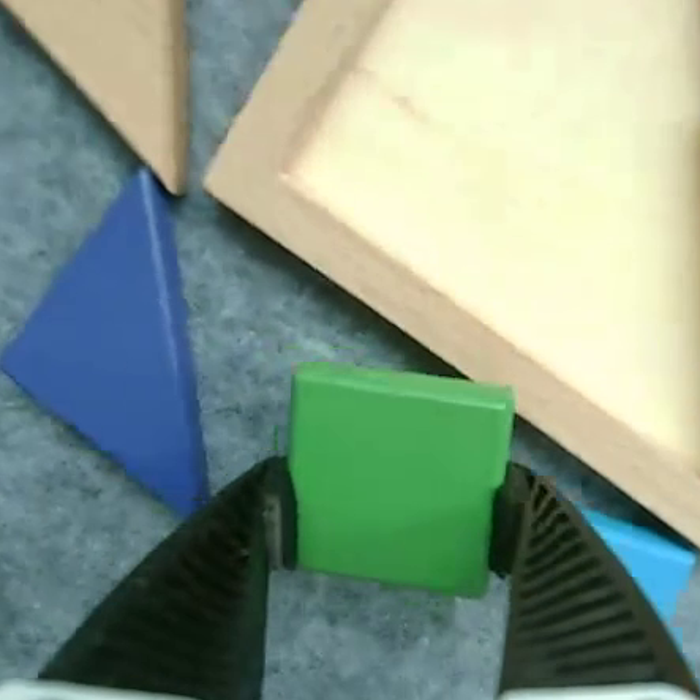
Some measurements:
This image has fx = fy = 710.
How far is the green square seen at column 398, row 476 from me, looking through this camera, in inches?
4.5 inches
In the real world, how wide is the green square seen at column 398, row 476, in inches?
1.3 inches
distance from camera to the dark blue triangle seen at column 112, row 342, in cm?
12.6 centimetres
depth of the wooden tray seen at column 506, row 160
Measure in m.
0.121 metres
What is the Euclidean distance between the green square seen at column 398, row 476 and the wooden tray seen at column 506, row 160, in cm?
5.6 centimetres
